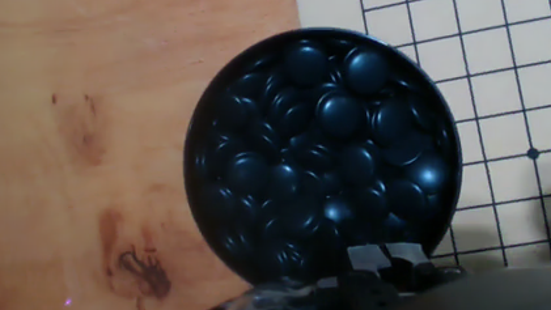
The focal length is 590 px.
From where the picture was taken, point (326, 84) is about 27.9 cm away.
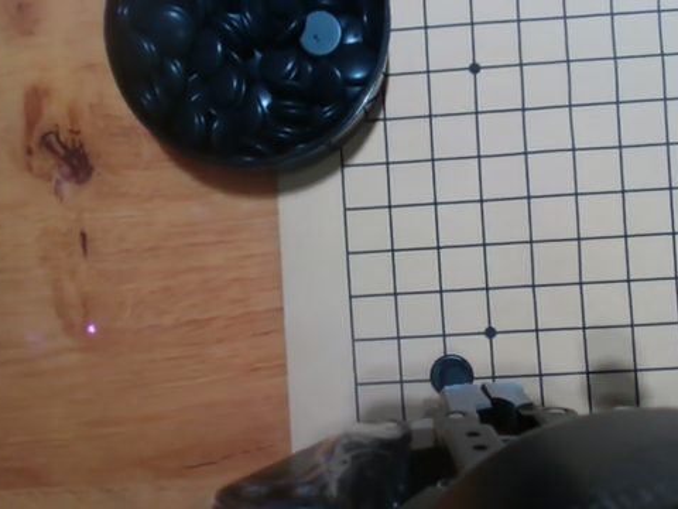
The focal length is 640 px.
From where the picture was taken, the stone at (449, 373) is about 32.3 cm away.
